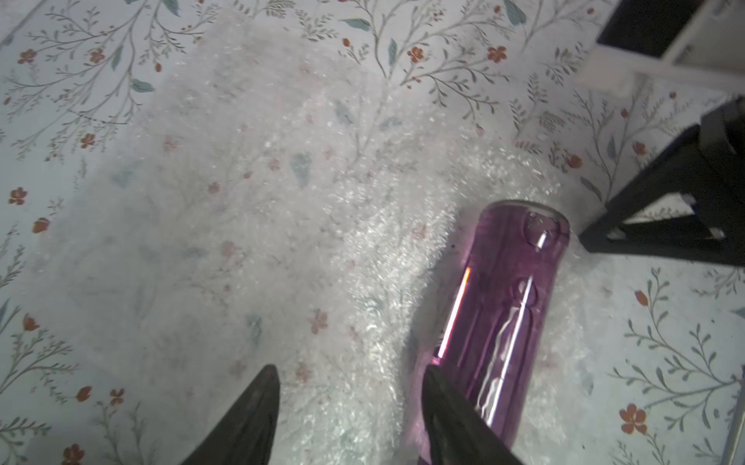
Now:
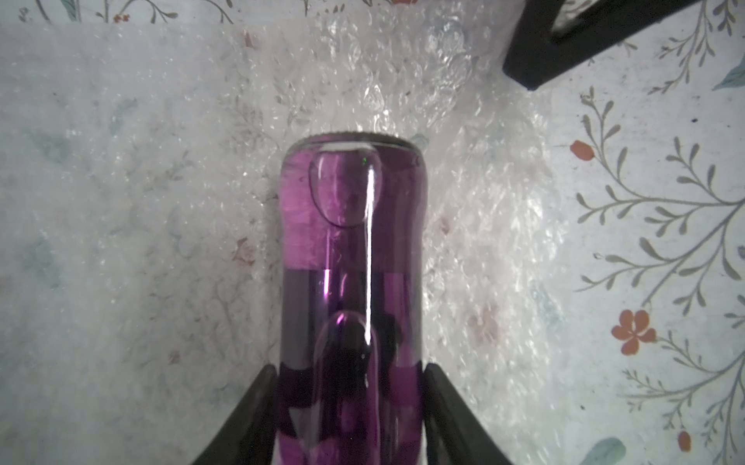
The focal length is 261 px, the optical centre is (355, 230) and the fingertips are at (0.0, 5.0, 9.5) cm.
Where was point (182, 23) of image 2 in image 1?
[447, 102]
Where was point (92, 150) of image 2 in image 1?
[363, 130]
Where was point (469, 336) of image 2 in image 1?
[542, 360]
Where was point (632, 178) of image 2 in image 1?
[665, 331]
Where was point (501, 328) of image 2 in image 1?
[559, 367]
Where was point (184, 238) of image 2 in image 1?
[391, 204]
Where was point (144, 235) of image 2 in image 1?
[369, 189]
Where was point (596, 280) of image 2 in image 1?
[621, 375]
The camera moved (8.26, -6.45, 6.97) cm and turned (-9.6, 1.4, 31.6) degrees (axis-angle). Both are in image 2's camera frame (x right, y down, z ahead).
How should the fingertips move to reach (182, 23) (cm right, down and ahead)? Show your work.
Same point in image 1: (447, 102)
Lens distortion: small
Without the rotation = (447, 102) rotated by (9.6, -1.4, -31.6) degrees = (348, 13)
Shift in x = 348 - 182 = 166 px
Pixels from centre = 348 - 355 = -7 px
Depth = (focal length × move right - pixels from centre × move ahead) / shift = (261 × 8.26 - (-7) × 6.97) / 166 = (2155.86 - (-48.79)) / 166 = 2204.65 / 166 = 13.3 cm
Right of the camera ≈ -8.8 cm
Down from the camera ≈ -10.0 cm
From the fingertips = (right, down, depth) - fingertips = (-8.8, -10.0, 13.3) - (0.0, 5.0, 9.5) = (-8.8, -15.0, 3.8) cm
If I closed now, would that point be between the fingertips? no
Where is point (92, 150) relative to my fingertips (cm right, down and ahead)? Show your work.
Same point in image 1: (363, 130)
Lens distortion: small
Without the rotation = (363, 130) rotated by (9.6, -1.4, -31.6) degrees = (287, 92)
Shift in x = 287 - 92 = 195 px
Pixels from centre = 287 - 355 = -68 px
Depth = (focal length × move right - pixels from centre × move ahead) / shift = (261 × 8.26 - (-68) × 6.97) / 195 = (2155.86 - (-473.96)) / 195 = 2629.82 / 195 = 13.5 cm
Right of the camera ≈ -13.6 cm
Down from the camera ≈ -3.9 cm
From the fingertips = (right, down, depth) - fingertips = (-13.6, -3.9, 13.5) - (0.0, 5.0, 9.5) = (-13.6, -8.9, 4.0) cm
If I closed now, would that point be between the fingertips? no
